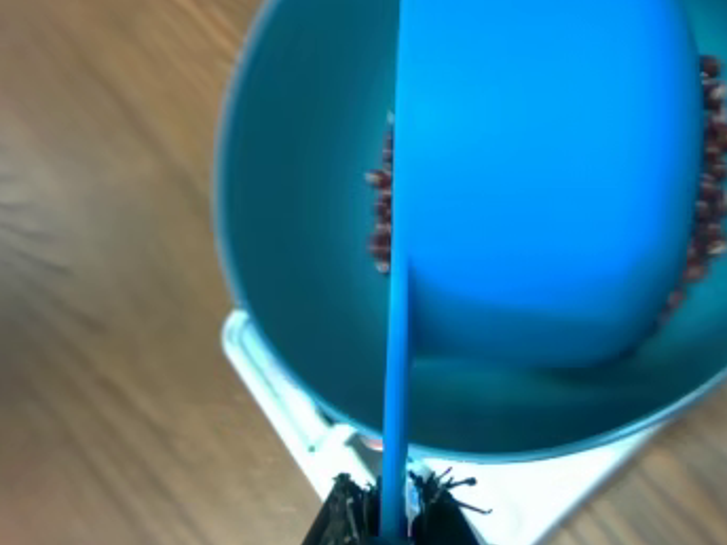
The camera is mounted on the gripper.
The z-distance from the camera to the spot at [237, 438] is 31 cm.
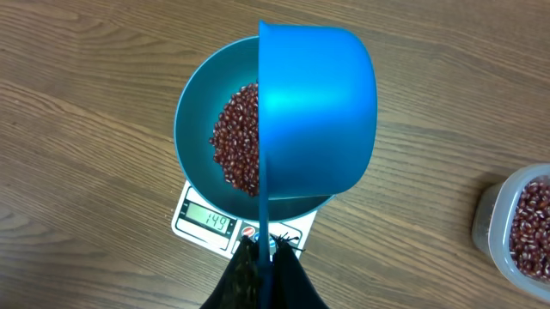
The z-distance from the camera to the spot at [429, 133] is 33 cm.
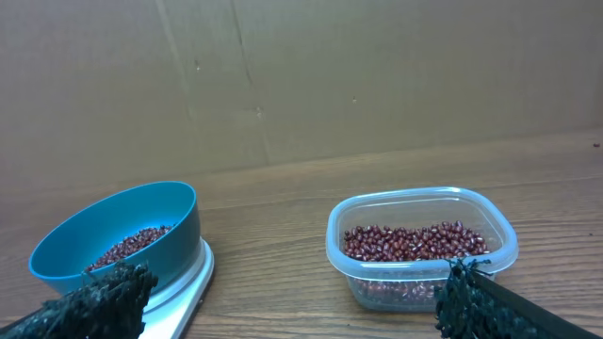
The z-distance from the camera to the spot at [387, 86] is 56 cm.
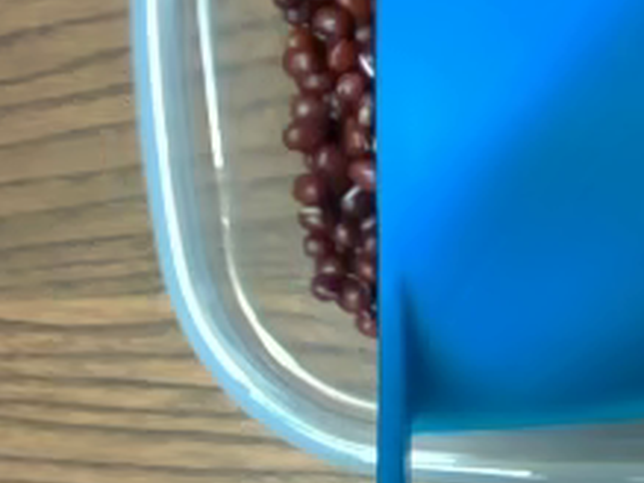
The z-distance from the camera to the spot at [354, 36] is 17 cm.
